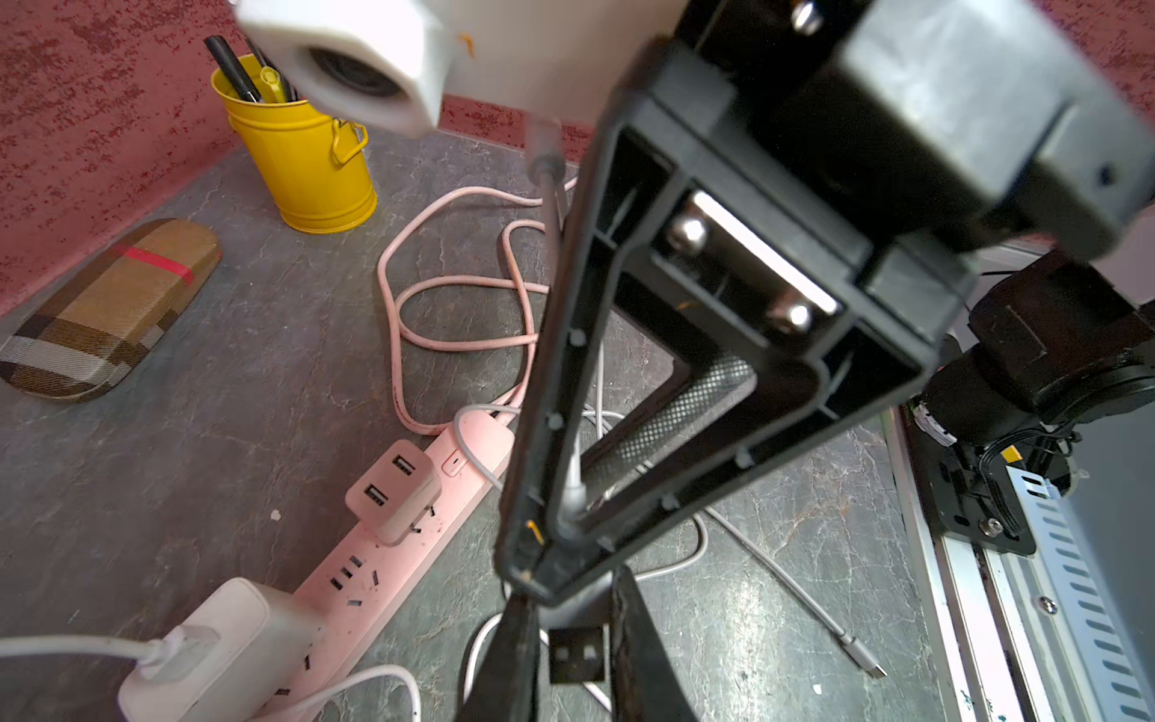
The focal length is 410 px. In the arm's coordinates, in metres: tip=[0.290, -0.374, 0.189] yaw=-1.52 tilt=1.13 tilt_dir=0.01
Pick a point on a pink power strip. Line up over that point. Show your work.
Pink power strip: pixel (358, 588)
Where the gripper would land: (573, 587)
Offset right in the image ≈ -0.104 m
Offset up in the image ≈ 0.024 m
Image right, in the arm's axes = (cos(yaw), sin(yaw)) = (cos(-1.52), sin(-1.52)) = (0.051, -0.999)
Image up, in the arm's axes = (-sin(yaw), cos(yaw)) = (0.999, 0.051)
Move = offset right × image right + offset up × image up = -0.104 × (0.051, -0.999) + 0.024 × (0.999, 0.051) = (0.019, 0.105) m
New position = tip + move = (0.290, -0.374) + (0.019, 0.105) = (0.309, -0.269) m
Length of the move = √(0.019² + 0.105²) = 0.107 m
Lined up before moving (within 0.02 m)? 0.107 ≥ 0.02, so no
